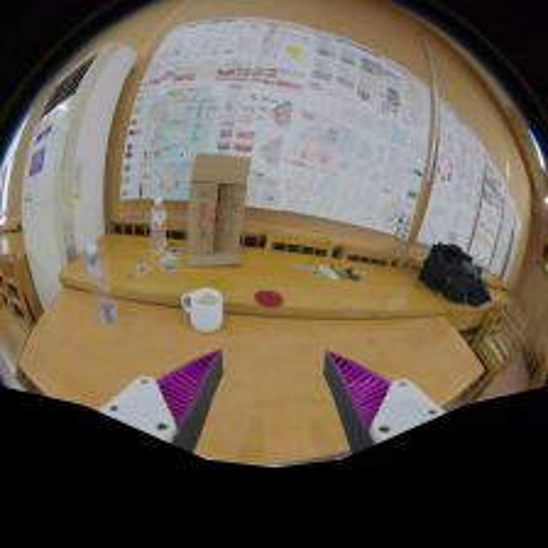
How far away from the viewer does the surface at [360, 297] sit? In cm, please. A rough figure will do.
80
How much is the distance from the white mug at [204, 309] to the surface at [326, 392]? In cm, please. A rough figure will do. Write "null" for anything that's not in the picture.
37
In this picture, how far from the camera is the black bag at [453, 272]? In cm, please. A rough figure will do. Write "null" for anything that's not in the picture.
88
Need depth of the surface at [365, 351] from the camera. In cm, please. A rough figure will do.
60
